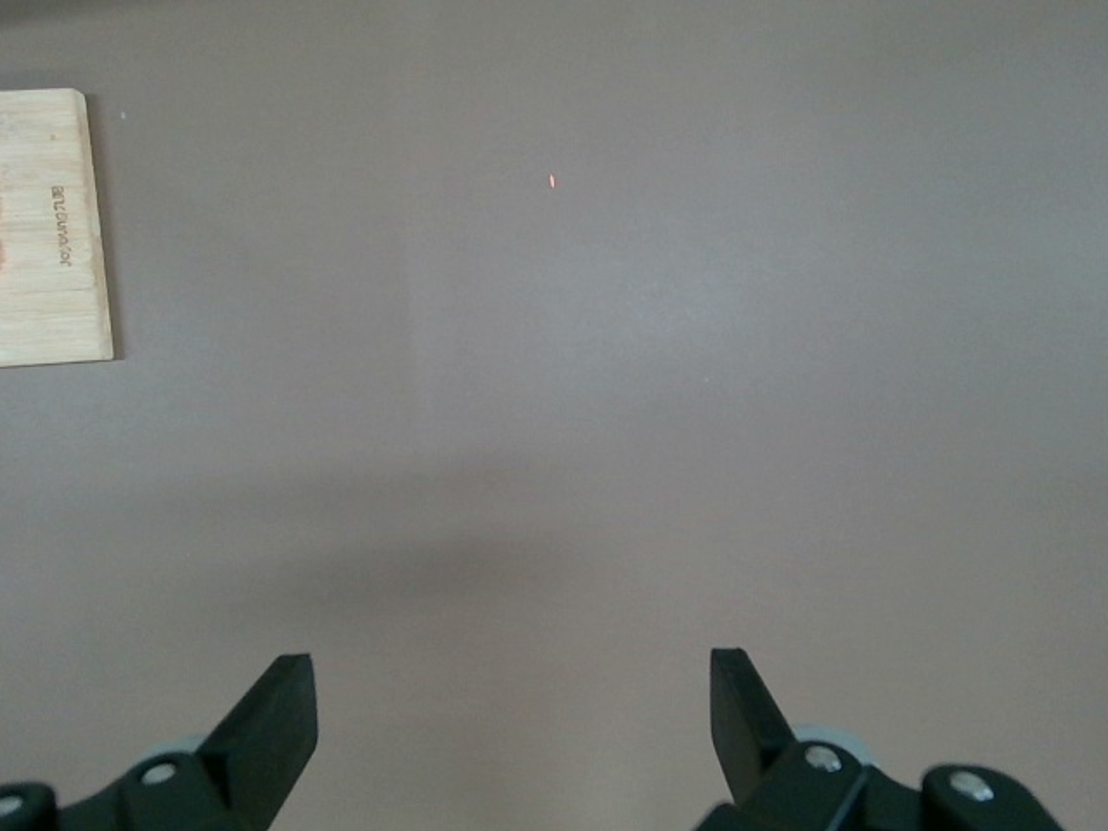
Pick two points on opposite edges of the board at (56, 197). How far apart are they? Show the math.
Actual size ≈ 23.7 cm
Opposite edges: (56, 90), (56, 362)
Apparent size = 362 - 90 = 272 px
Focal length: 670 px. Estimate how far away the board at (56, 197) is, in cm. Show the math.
Depth = focal length × actual size / apparent size = 670 × 23.7 / 272 = 58.4 cm
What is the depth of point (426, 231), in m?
0.610
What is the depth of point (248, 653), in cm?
63.5
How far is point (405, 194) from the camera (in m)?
0.607
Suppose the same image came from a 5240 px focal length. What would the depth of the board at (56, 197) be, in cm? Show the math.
Depth = focal length × actual size / apparent size = 5240 × 23.7 / 272 = 456.6 cm
